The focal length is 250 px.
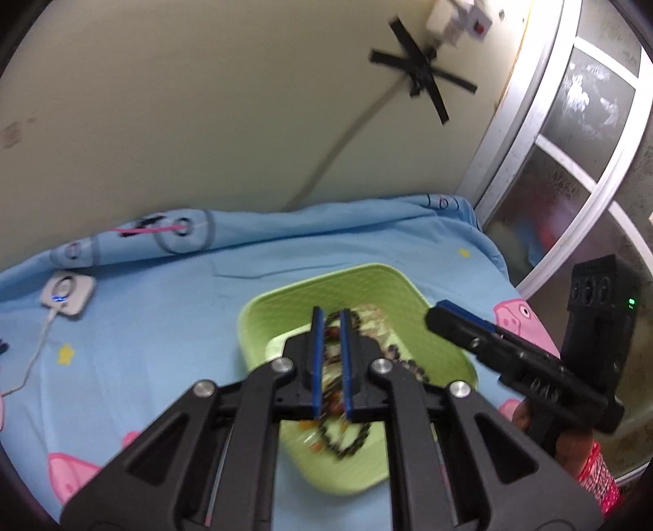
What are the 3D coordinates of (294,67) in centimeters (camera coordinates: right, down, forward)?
(-3.6, -19.4, 19.9)

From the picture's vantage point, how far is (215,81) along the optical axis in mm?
175

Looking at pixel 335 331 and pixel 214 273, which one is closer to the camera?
pixel 335 331

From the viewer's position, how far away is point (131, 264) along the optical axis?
0.235m

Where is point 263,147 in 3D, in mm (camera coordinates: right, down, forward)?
(-75, -125, 257)

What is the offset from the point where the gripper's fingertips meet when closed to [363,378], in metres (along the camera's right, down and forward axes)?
(0.011, 0.005, -0.054)

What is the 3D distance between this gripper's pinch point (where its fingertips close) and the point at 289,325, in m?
0.116

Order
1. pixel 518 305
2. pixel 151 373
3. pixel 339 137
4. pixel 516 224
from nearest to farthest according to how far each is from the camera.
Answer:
pixel 151 373, pixel 339 137, pixel 518 305, pixel 516 224

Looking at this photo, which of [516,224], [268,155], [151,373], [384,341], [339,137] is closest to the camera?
[151,373]

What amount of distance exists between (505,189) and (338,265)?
0.432m

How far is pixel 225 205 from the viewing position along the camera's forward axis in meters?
0.287

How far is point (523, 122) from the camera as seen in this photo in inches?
13.73

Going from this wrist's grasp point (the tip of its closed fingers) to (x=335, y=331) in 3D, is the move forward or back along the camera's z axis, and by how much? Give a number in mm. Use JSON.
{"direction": "forward", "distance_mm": 104}

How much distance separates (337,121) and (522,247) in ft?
1.610

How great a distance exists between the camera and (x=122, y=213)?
215 mm

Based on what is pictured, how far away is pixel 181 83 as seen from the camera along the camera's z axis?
159 millimetres

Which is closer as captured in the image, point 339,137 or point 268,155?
point 268,155

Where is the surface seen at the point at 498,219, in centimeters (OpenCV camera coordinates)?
(40.0, -9.4, 49.5)

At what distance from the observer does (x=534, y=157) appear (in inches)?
14.43

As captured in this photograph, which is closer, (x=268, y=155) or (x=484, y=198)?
(x=268, y=155)

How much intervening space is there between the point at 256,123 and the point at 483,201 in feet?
1.686

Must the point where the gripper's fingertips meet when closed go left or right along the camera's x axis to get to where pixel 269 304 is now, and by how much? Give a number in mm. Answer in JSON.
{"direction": "left", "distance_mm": 52}

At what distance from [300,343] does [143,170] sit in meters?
0.246

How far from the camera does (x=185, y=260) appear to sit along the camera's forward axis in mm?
255

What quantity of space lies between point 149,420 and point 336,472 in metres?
0.165

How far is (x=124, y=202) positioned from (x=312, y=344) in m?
0.271

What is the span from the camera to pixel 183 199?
0.251 metres
